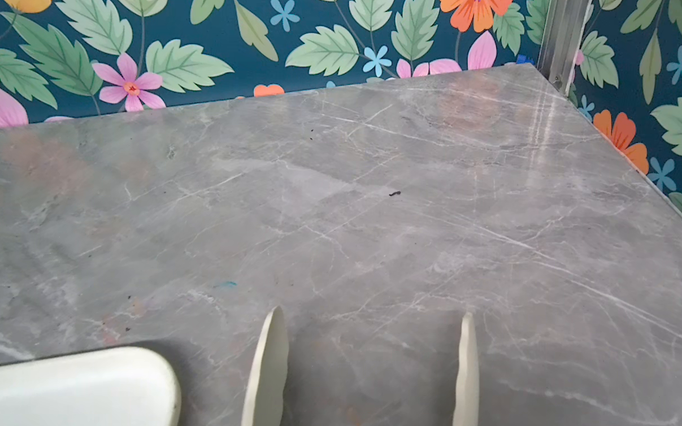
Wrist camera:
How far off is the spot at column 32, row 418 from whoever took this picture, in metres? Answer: approx. 0.210 metres
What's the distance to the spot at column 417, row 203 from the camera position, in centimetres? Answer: approx. 27.9 centimetres
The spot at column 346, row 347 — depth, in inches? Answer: approx. 8.2 inches
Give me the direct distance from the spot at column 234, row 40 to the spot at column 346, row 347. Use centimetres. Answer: approx. 33.7 centimetres
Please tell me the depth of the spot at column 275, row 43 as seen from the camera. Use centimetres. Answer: approx. 43.1 centimetres
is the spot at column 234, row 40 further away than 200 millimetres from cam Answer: yes
